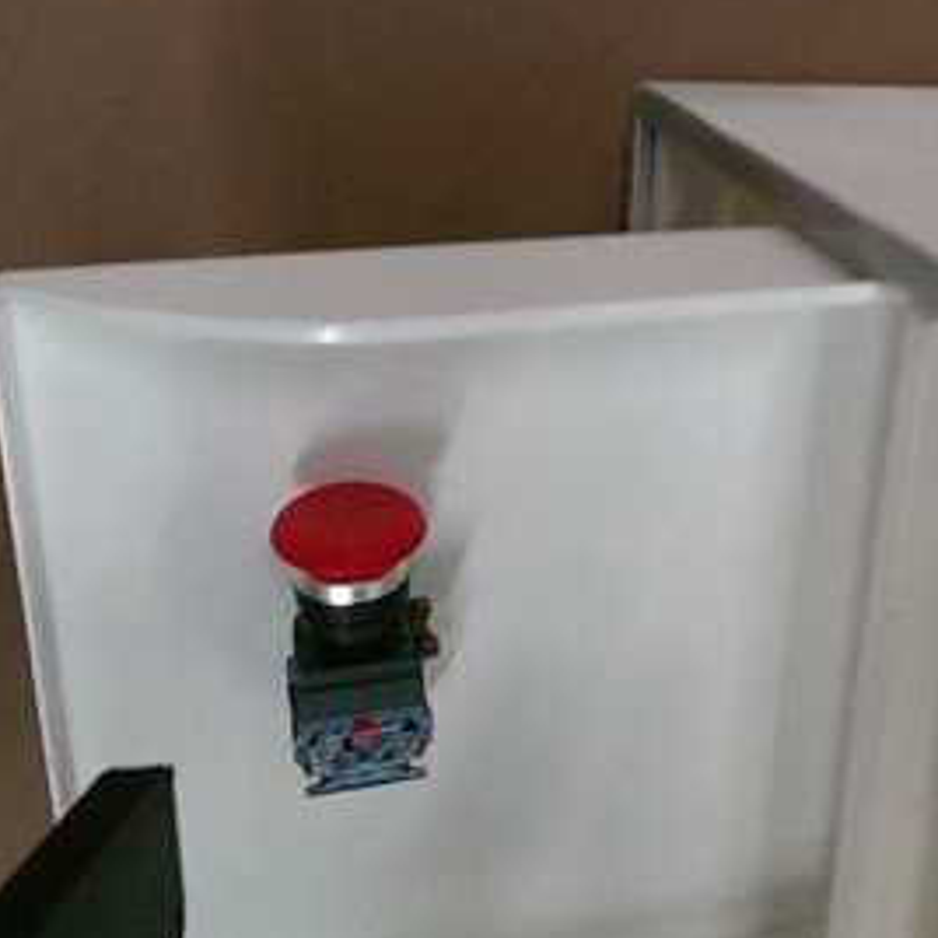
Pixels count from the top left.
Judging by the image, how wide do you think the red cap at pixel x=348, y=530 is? Something like 38 mm.
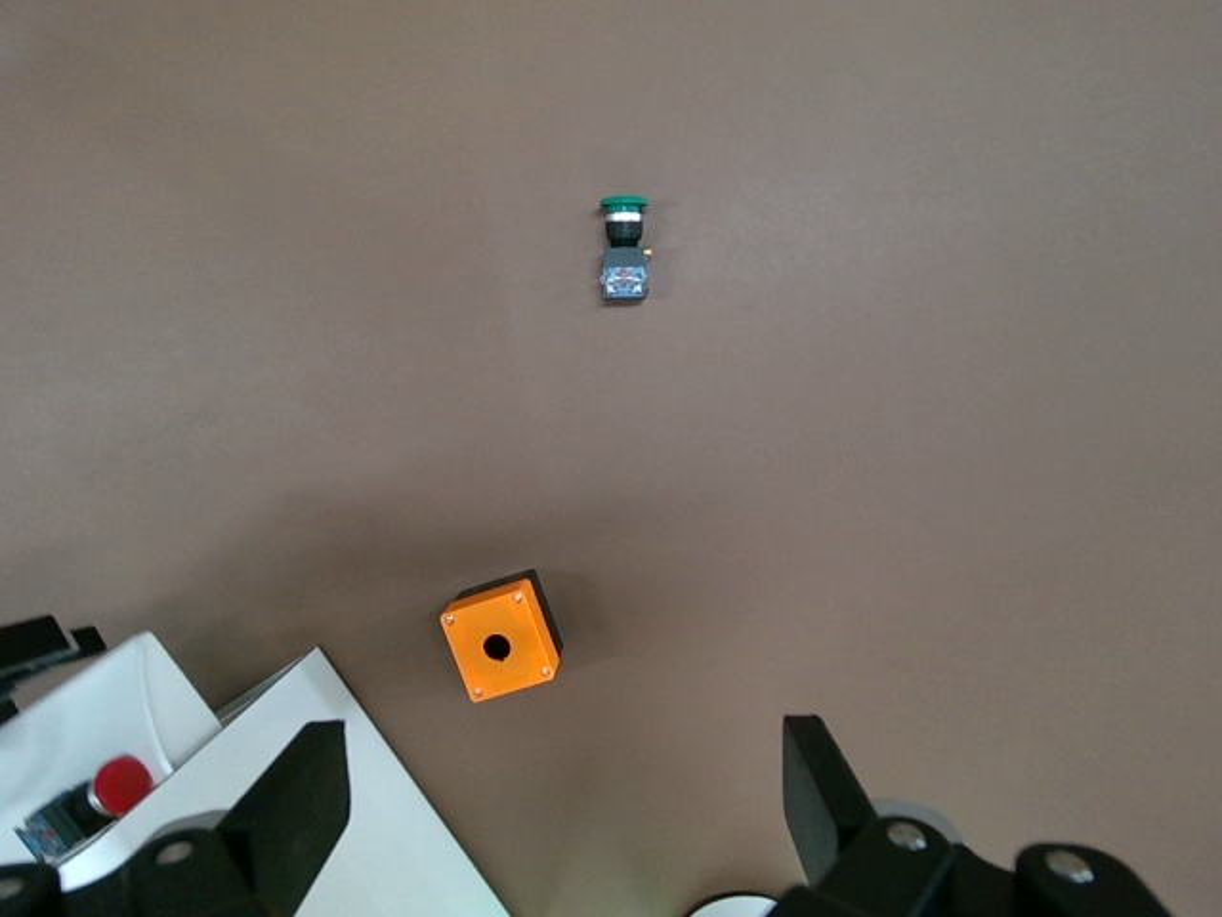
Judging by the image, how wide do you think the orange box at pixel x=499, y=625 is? Something like 85 mm.
